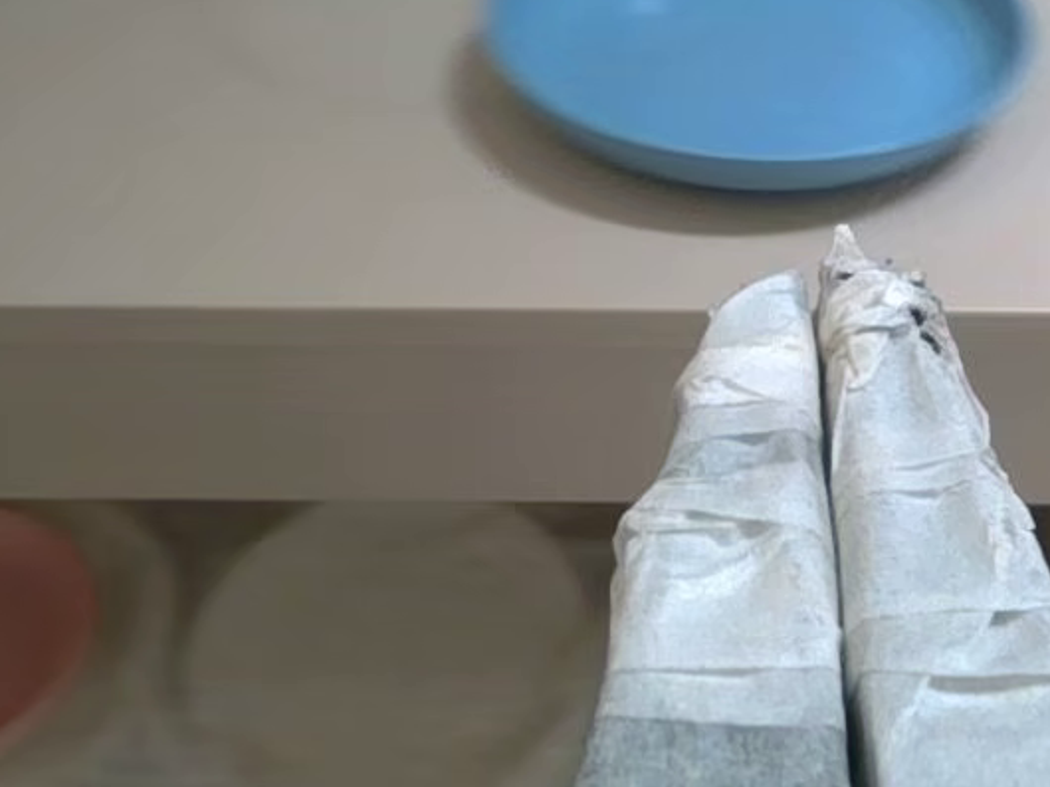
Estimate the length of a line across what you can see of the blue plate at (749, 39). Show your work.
Real span ~ 18.9 cm
Endpoints: (488, 39), (1031, 39)
Span in the image = 1031 - 488 = 543 px
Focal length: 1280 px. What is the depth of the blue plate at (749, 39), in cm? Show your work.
Distance from the camera = focal length * real span / span in the image = 1280 * 18.9 / 543 = 44.6 cm
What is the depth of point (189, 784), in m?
0.71
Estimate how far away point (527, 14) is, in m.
0.46
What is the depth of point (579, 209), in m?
0.41
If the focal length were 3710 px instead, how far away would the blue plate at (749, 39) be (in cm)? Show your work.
Distance from the camera = focal length * real span / span in the image = 3710 * 18.9 / 543 = 129.1 cm
